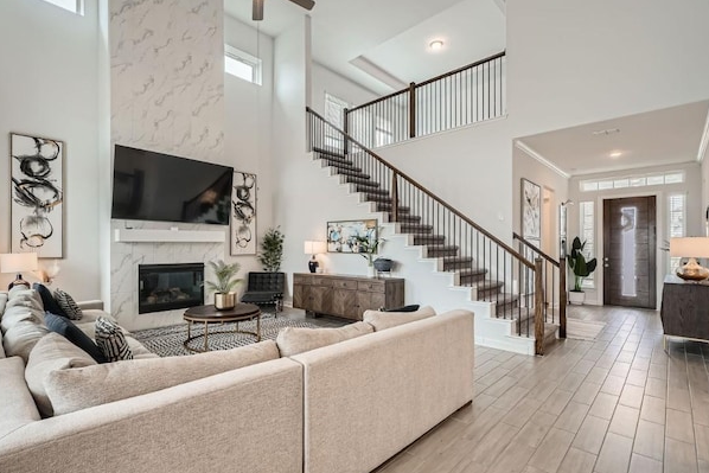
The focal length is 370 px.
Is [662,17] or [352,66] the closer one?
[662,17]

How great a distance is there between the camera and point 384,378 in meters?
2.07

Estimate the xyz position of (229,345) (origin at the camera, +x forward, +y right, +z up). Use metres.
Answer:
(4.47, -1.54, -1.34)

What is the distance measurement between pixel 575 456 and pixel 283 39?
831cm

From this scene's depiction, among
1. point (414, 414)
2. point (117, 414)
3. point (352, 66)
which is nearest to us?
point (117, 414)

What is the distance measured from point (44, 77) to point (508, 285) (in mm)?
7190

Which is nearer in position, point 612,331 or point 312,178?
point 612,331

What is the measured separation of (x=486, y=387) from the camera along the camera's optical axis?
328cm

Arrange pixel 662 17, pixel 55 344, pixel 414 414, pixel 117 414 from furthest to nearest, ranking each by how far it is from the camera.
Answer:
pixel 662 17 > pixel 414 414 > pixel 55 344 > pixel 117 414

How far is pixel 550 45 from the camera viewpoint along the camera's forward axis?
16.9 ft

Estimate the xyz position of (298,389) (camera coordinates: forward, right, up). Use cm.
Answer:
(166, -26, -70)

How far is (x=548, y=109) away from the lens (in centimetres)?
516

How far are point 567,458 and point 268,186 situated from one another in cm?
688

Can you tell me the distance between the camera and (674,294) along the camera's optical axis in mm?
4400

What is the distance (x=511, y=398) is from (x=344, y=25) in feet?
23.4

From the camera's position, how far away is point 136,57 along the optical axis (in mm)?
5320

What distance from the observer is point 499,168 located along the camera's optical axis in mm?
5732

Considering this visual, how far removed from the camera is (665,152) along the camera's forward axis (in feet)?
20.1

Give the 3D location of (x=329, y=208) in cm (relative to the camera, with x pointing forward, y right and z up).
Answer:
(679, -48, 52)

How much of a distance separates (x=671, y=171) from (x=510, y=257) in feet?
13.0

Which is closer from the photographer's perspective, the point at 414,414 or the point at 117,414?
the point at 117,414

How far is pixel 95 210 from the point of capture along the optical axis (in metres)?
5.33

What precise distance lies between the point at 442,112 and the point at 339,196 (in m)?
4.16
